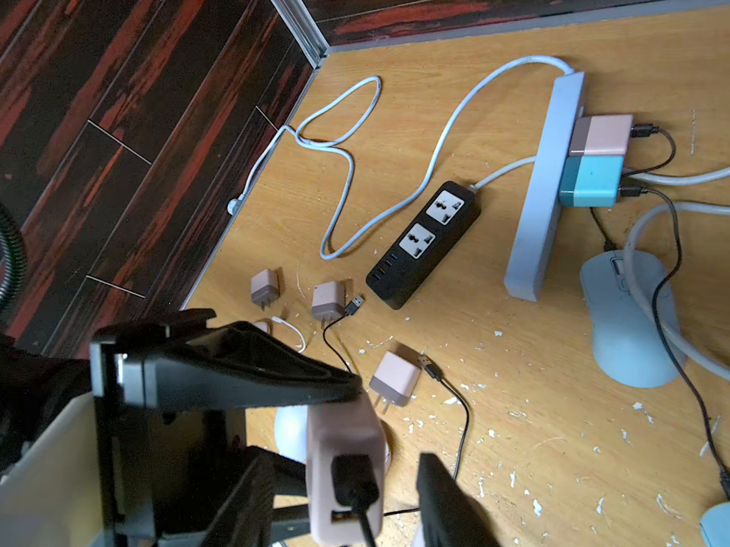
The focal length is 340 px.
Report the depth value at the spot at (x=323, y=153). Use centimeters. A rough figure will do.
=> roughly 62cm
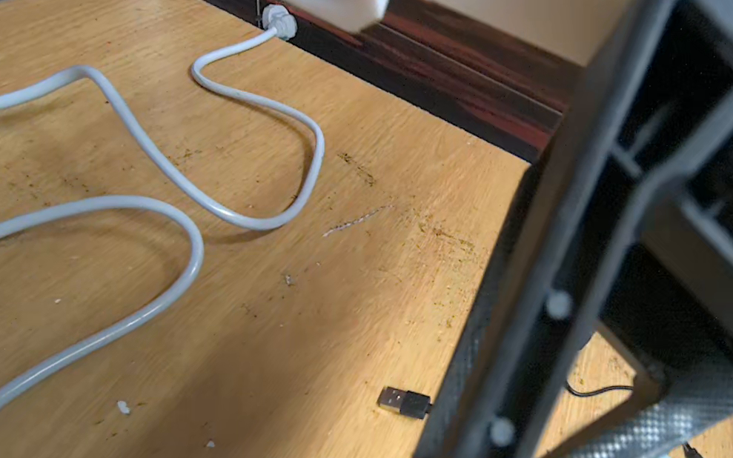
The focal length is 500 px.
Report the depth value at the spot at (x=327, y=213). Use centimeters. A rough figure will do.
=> roughly 38cm
